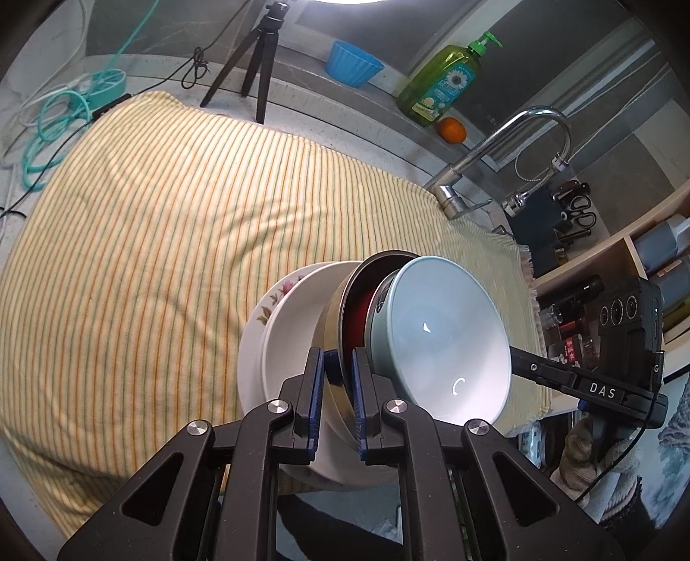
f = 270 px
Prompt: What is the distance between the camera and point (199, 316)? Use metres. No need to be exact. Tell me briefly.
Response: The estimated depth of point (199, 316) from the camera is 0.19 m.

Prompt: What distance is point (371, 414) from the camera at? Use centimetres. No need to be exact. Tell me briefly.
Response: From the lens, point (371, 414) is about 7 cm away.

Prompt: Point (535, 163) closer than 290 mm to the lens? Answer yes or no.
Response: no

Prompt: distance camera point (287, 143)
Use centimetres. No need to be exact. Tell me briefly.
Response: The camera is separated from point (287, 143) by 32 cm.

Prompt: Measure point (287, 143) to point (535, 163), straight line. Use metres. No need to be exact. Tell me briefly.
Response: A string stretched from point (287, 143) to point (535, 163) would measure 0.71 m.

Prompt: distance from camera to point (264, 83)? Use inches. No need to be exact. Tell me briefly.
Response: Point (264, 83) lies at roughly 12 in from the camera.

